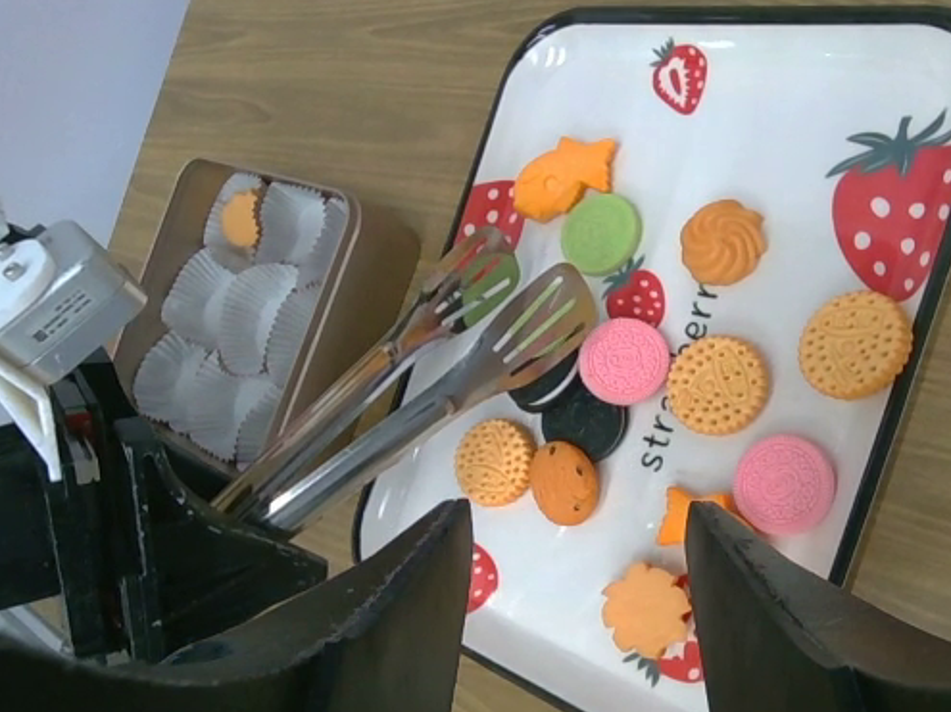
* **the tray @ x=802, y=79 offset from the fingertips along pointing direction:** 27.9 centimetres
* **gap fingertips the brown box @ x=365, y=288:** 33.3 centimetres
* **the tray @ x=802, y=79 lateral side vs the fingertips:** right
